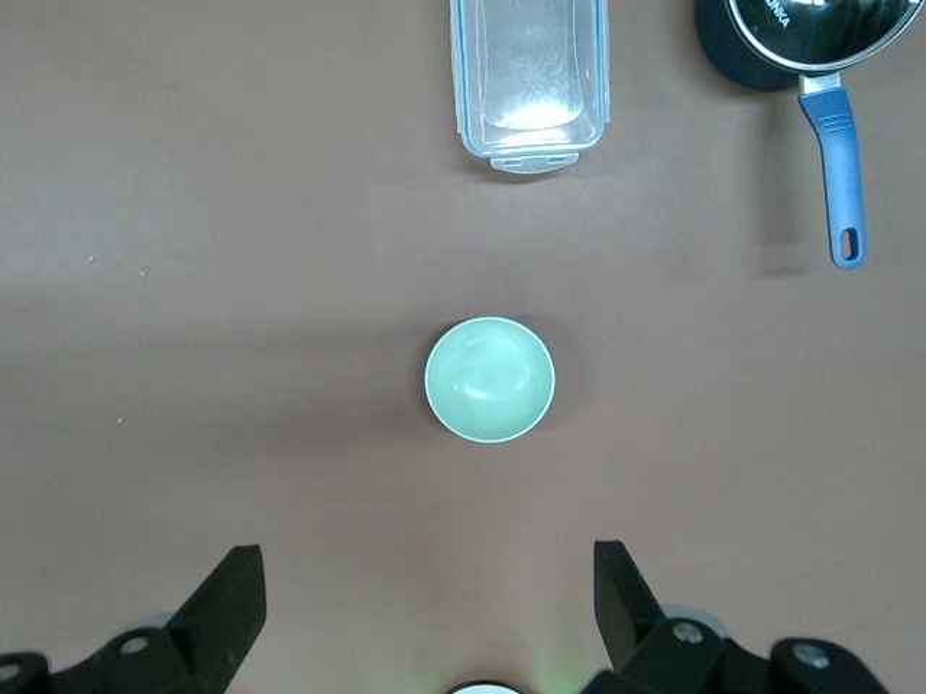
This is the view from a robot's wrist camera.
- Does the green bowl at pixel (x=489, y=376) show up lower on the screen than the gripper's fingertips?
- No.
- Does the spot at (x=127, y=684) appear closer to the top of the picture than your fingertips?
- No.
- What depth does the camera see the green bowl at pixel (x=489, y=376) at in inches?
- About 23.9 in.
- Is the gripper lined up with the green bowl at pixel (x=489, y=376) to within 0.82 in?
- No.
